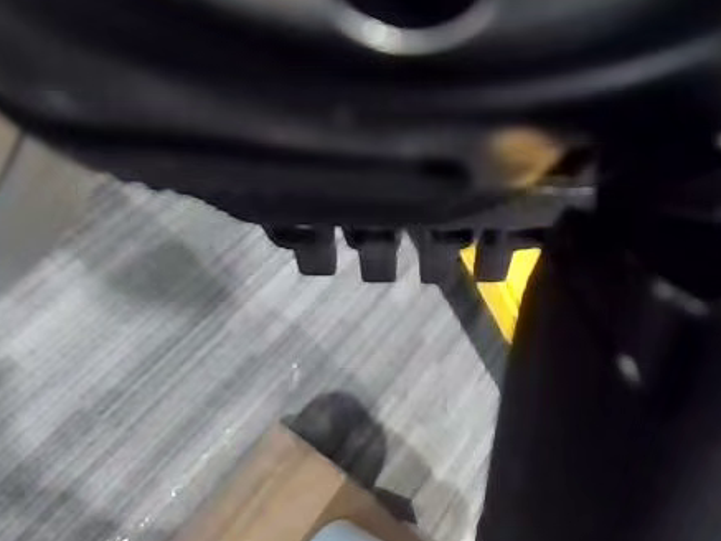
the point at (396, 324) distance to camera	34 inches
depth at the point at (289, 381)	30 inches
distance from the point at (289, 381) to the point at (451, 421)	16 inches
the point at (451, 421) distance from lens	39 inches
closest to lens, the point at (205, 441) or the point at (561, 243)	the point at (561, 243)
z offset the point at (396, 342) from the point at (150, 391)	9 inches
